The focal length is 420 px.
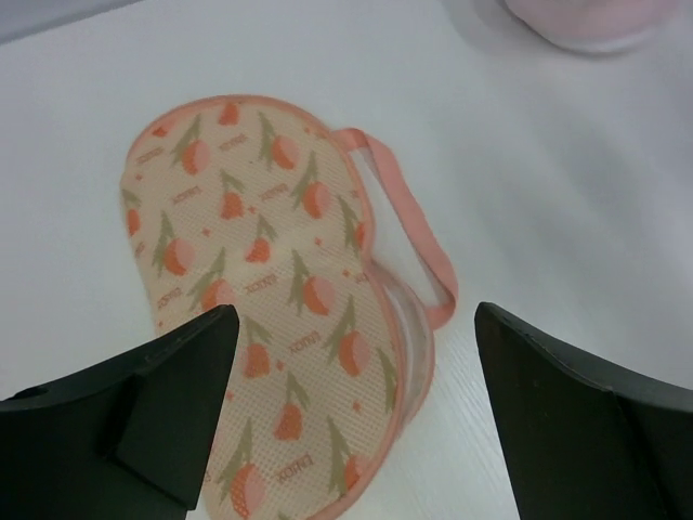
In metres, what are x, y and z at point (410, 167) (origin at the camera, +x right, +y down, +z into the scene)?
(0.052, -0.082, 0.373)

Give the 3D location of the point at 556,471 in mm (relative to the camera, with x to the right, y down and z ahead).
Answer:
(43, 44, 88)

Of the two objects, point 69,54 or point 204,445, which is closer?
point 204,445

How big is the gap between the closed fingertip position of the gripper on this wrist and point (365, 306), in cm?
17.1

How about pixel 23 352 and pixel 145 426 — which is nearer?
pixel 145 426

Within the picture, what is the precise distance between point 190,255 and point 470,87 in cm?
30.2

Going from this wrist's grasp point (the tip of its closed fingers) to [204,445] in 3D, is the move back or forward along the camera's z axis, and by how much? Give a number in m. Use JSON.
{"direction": "back", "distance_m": 0.033}

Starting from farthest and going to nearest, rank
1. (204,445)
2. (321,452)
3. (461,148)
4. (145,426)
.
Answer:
(461,148) → (321,452) → (204,445) → (145,426)

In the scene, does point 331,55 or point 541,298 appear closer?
point 541,298

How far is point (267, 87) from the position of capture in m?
0.386

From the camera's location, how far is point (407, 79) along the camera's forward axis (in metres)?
0.405

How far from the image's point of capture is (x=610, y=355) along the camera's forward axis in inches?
13.05

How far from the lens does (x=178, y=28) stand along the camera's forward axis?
0.405 metres

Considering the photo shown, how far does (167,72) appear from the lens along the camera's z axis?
0.388 metres

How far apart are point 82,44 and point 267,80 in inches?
6.98

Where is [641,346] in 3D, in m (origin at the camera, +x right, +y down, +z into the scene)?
(0.233, 0.069, 0.336)

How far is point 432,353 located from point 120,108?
33.8cm

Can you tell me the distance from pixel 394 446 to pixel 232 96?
0.300m

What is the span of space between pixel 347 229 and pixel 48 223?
0.238 meters

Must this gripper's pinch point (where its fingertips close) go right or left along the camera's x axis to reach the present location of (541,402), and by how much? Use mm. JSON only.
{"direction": "right", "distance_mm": 42}

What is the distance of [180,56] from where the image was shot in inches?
15.52

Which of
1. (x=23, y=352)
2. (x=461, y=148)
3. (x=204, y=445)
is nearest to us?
(x=204, y=445)

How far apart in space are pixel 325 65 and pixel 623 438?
15.94 inches

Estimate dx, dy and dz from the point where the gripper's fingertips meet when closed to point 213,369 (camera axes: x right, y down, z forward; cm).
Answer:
(-4.1, 1.3, -2.6)

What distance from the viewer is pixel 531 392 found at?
0.100 m

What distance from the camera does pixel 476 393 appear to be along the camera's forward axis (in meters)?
0.314

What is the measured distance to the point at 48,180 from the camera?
34.4 cm
